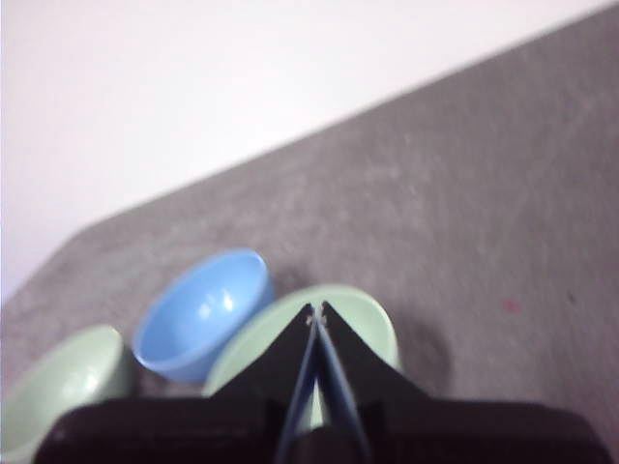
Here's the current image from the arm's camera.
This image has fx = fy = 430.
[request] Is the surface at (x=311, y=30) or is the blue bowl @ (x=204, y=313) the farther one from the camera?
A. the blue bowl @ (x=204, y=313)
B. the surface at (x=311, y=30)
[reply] B
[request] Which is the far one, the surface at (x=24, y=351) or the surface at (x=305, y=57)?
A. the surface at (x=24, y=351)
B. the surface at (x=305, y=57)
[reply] B
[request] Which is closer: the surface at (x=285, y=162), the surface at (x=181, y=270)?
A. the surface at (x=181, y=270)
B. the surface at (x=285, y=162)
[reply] A
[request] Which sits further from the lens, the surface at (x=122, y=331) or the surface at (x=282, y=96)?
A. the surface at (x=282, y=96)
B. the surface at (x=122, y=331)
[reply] A
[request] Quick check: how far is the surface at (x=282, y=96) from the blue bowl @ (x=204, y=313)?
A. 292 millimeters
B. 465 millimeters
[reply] B
